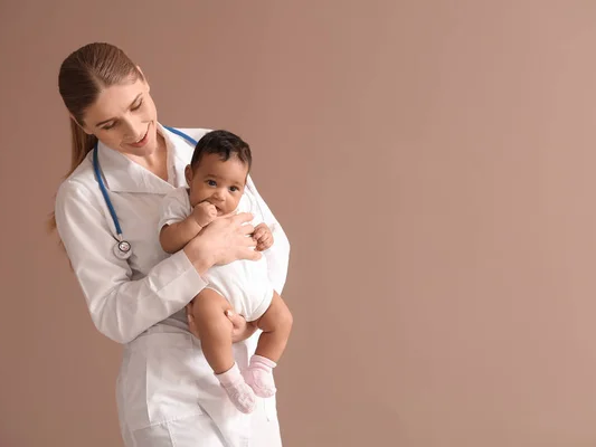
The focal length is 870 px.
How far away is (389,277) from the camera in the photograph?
3.89 m

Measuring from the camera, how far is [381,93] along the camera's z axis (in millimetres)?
3846

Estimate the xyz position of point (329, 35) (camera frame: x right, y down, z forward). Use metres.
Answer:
(0.14, -0.84, 3.87)

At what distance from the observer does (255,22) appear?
3923 mm

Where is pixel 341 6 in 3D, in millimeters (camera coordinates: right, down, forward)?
(194, -969, 3857)

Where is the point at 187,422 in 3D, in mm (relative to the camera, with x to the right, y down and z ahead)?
(-257, 464, 2015)

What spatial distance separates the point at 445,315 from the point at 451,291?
115mm

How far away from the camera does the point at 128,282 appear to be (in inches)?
79.8

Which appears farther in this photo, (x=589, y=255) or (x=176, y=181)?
(x=589, y=255)

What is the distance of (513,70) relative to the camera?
149 inches

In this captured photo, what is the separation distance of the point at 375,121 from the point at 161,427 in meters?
2.17

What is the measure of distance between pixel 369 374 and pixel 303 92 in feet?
4.32

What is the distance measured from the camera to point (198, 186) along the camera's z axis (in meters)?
2.00

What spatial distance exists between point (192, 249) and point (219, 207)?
136mm

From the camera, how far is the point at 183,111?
3.97 metres

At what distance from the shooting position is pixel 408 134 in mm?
3842

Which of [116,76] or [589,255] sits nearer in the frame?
[116,76]

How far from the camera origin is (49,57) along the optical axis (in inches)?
161

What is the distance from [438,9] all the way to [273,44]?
749 millimetres

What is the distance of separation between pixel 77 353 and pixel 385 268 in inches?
59.7
